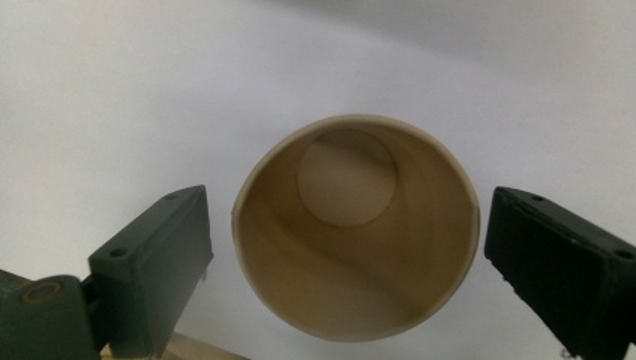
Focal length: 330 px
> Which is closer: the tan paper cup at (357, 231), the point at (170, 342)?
Should be the tan paper cup at (357, 231).
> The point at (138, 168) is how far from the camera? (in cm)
Somewhere near 18.4 cm.
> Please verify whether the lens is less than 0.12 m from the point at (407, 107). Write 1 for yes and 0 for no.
0
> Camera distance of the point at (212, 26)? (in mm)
Its depth is about 165 mm.
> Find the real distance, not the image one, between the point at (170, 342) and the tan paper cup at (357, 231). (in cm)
14.5 cm
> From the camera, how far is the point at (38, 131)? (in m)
Roughly 0.182 m.
